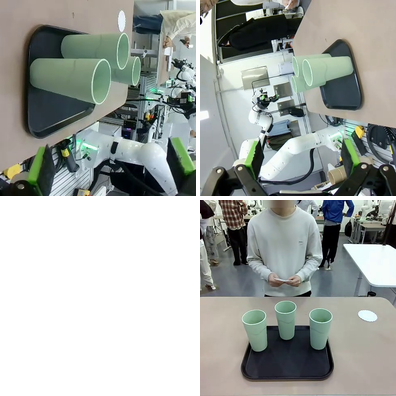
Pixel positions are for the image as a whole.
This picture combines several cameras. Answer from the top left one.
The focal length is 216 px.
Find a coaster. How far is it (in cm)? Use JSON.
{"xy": [122, 20], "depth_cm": 95.8}
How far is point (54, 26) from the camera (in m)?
0.510
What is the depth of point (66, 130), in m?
0.599
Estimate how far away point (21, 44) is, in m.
0.411
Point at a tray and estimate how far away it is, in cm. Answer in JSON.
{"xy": [50, 113], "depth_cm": 52.4}
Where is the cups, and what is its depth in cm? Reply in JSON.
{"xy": [77, 79], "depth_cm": 37.8}
